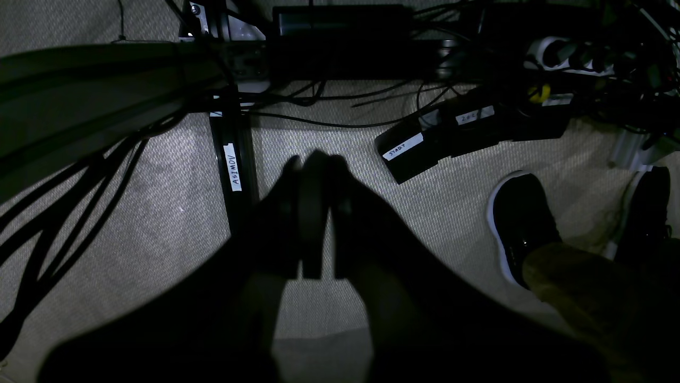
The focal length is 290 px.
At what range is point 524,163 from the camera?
1.690 feet

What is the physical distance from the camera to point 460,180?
521 mm

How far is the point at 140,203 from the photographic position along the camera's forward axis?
495 millimetres

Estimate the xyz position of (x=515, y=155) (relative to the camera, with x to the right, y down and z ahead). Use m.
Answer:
(0.307, -0.063, 0.506)

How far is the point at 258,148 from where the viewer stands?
465mm

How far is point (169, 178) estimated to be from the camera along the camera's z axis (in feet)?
1.57

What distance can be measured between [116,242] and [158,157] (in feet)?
0.65

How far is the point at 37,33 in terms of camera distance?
16.30 inches

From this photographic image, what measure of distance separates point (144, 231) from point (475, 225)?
0.62 meters

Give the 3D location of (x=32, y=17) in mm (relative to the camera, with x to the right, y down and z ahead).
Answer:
(-438, -249, 405)

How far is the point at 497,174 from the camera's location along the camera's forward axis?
20.52 inches

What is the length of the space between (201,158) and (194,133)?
4.2 centimetres

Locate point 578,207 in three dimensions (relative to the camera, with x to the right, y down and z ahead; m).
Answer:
(0.466, 0.031, 0.563)

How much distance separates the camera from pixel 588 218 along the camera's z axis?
57.7cm

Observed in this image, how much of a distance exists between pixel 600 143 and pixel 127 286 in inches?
36.62

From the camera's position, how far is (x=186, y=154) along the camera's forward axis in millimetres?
461

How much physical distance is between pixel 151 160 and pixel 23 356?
0.65 metres

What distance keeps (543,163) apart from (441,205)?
0.19 metres
